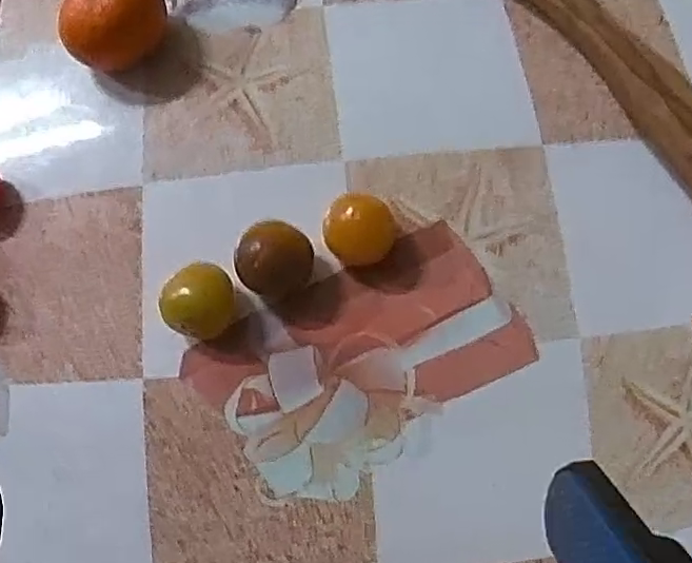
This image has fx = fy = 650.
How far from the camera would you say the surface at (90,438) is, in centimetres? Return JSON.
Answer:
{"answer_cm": 18.2}
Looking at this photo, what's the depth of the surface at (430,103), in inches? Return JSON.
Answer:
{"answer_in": 8.2}
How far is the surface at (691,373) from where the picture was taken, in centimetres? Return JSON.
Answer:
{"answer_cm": 18.2}
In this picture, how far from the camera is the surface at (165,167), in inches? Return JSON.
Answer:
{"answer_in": 8.0}
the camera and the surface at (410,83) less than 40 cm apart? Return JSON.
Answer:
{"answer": true}
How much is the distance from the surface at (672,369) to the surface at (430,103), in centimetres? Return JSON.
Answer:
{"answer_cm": 11.5}
